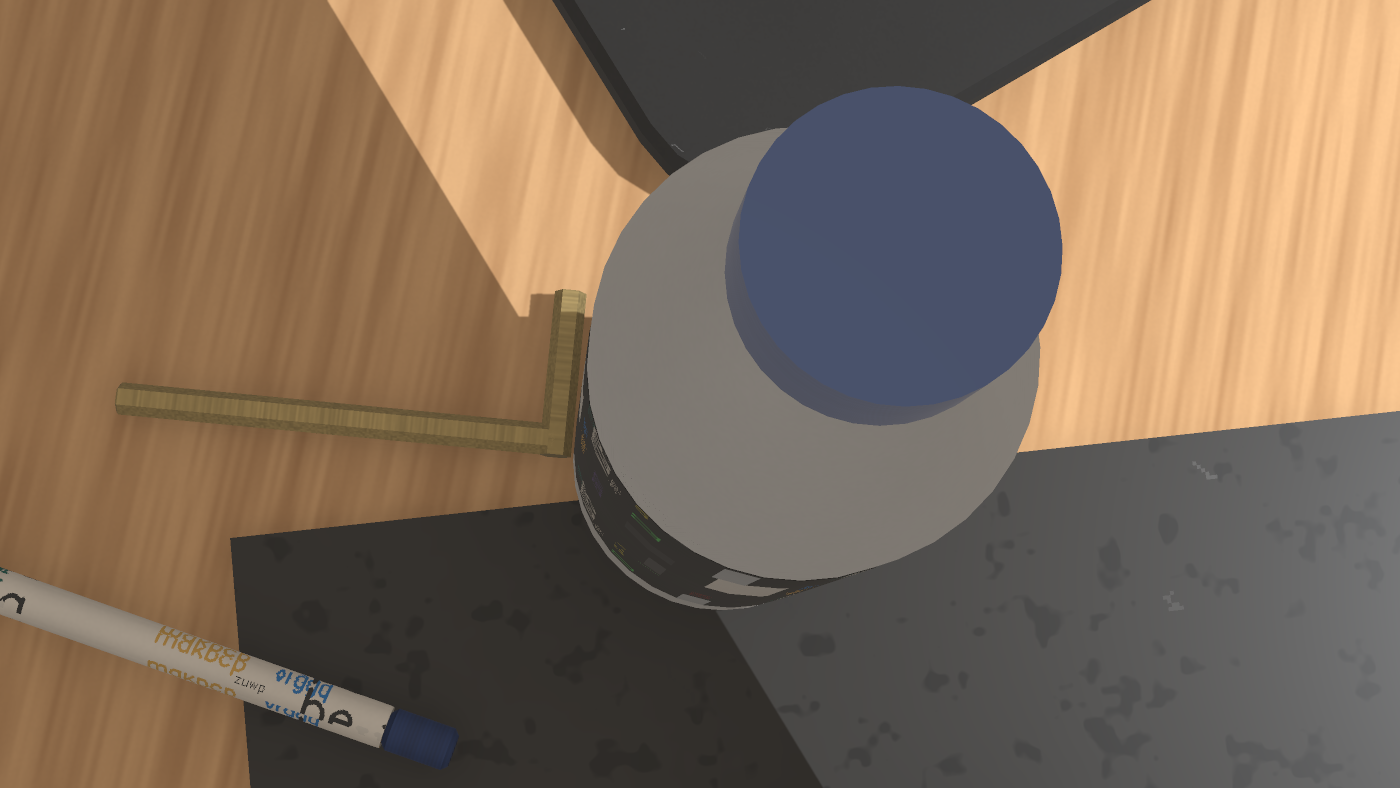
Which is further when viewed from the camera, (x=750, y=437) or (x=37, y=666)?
(x=37, y=666)

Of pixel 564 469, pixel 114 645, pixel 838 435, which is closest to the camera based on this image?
pixel 838 435

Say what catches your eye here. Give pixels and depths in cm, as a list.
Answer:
- bottle (819, 348): 16.9 cm

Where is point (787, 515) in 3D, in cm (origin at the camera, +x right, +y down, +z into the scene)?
(1.0, 1.3, 20.7)

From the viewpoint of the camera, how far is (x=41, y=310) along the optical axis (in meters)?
0.338

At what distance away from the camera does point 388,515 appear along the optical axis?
1.108 feet

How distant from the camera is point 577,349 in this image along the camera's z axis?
34.1cm

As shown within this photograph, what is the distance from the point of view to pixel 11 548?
33.1 centimetres

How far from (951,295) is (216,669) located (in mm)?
193

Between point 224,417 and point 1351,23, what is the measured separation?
9.02 inches

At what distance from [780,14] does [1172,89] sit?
0.079 meters

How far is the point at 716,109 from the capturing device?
0.344m

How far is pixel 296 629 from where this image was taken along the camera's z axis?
331 mm

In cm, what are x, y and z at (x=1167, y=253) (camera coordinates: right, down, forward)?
(8.9, -2.7, 35.8)

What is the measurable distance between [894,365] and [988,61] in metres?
0.194

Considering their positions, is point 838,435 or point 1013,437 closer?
point 838,435

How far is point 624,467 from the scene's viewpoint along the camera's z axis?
8.75 inches

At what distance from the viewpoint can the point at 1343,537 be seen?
1.146 feet
